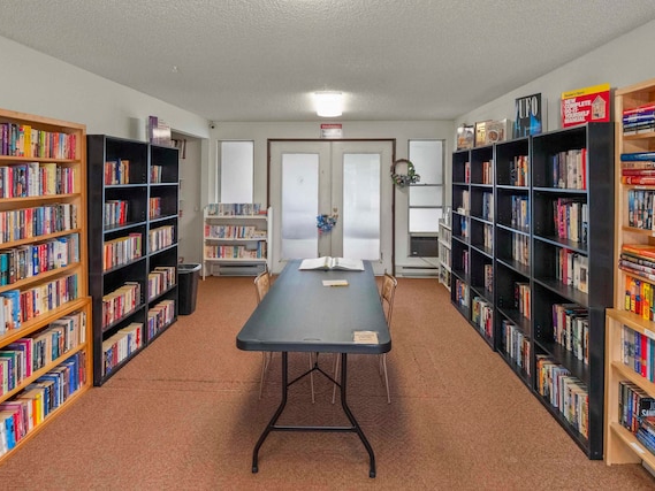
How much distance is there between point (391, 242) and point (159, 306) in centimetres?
414

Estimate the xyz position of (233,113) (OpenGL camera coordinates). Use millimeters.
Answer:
(-1368, 1917, -7083)

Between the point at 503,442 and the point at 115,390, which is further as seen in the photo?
the point at 115,390

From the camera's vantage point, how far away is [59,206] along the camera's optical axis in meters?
3.44

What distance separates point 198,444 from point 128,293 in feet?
6.14

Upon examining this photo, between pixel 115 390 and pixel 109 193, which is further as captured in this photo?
pixel 109 193

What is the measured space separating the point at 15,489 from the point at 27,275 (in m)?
1.27

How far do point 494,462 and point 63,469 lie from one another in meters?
2.32

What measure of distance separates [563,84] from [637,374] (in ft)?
8.78

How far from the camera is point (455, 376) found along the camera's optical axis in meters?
3.94

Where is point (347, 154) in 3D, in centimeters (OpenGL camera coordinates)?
(32, 148, -798)

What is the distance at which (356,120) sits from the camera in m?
7.75

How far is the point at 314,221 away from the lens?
26.6 feet

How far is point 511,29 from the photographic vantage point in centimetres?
323

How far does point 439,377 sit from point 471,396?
1.25 feet

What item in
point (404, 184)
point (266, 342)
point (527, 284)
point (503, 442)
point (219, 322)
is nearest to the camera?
point (266, 342)

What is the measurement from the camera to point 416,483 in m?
2.50

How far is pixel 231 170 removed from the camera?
8.14m

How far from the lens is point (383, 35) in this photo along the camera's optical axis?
3371 millimetres

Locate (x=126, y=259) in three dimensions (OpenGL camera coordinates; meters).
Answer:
(-1.76, -0.12, -4.25)

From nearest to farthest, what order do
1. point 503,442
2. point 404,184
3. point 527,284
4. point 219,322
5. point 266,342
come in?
point 266,342 → point 503,442 → point 527,284 → point 219,322 → point 404,184

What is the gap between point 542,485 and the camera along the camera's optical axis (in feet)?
8.16
